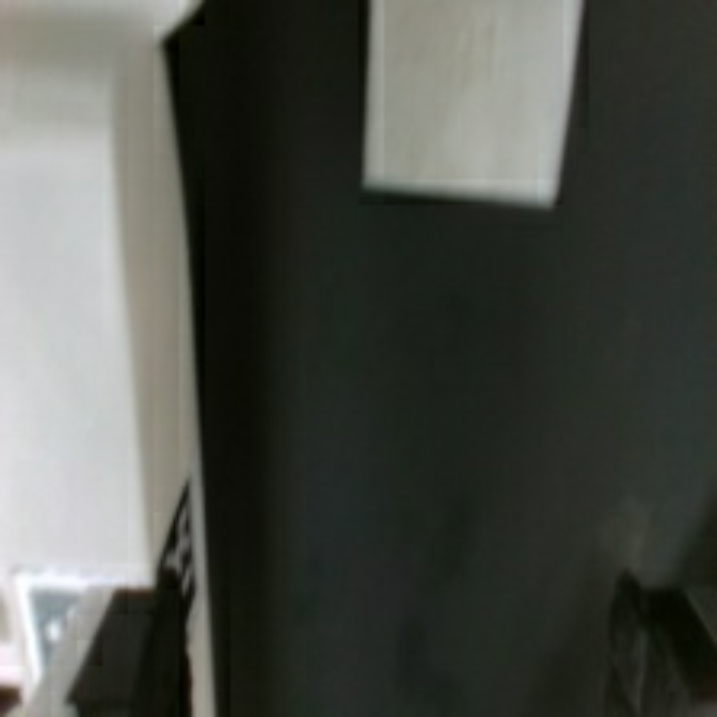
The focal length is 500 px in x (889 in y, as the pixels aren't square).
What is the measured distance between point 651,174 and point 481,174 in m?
0.05

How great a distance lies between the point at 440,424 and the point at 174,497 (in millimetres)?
63

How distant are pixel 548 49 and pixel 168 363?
7.9 cm

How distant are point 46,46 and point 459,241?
81 mm

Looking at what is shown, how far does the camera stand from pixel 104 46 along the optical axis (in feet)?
0.27

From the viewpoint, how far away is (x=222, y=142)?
0.11 meters

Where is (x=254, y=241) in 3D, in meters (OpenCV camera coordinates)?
(-0.025, -0.014, 0.116)

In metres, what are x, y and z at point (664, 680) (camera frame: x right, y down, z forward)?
(0.042, 0.026, 0.071)

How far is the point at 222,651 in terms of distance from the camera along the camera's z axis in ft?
0.48

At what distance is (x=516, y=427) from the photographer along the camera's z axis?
126 mm

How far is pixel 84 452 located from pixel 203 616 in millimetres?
50

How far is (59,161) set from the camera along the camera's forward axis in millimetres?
81

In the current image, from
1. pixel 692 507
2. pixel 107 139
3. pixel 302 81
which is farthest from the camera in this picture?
pixel 692 507

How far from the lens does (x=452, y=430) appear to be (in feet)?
0.42

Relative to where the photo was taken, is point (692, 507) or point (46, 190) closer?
point (46, 190)

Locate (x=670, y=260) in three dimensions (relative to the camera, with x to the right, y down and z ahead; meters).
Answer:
(0.069, -0.012, 0.115)

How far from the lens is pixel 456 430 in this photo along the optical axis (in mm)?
127

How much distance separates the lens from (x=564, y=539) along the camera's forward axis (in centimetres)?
13.4

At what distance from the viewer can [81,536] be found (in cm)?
9.9

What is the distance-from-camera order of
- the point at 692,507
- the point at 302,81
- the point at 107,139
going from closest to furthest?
1. the point at 107,139
2. the point at 302,81
3. the point at 692,507

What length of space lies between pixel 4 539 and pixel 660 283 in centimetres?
14.2

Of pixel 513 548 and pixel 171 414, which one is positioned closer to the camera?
pixel 171 414
